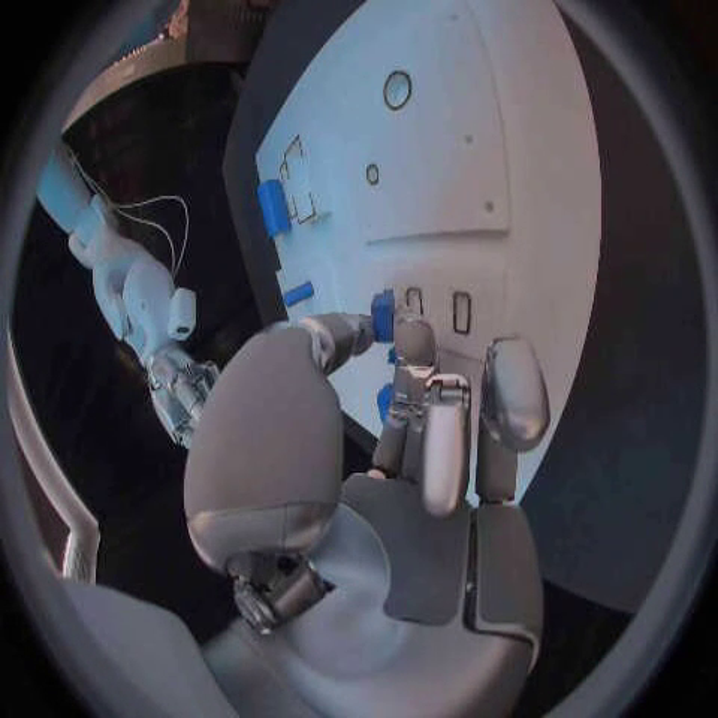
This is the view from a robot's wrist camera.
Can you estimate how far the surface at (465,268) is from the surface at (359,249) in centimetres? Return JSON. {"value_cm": 9.5}
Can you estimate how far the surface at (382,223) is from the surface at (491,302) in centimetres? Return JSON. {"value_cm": 8.9}
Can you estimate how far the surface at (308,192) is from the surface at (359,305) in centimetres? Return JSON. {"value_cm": 10.3}
